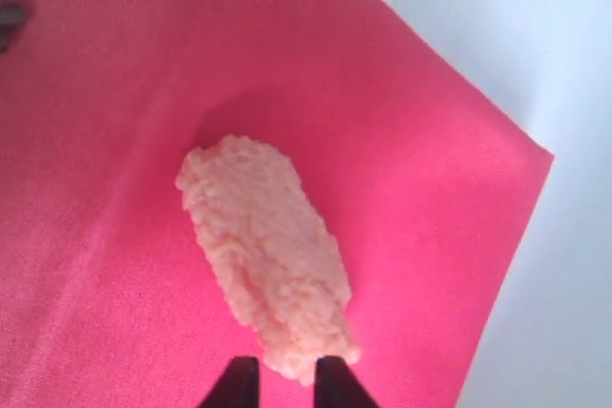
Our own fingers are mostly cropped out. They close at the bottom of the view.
how much further forward from the jaw tips to the red cloth at 85,329
~1.7 cm.
The red cloth at 85,329, left of the hand or right of it?
Left.
Along the hand's up/down axis, how far is the red cloth at 85,329 from the gripper's pointing line?
Up by 0.6 cm.
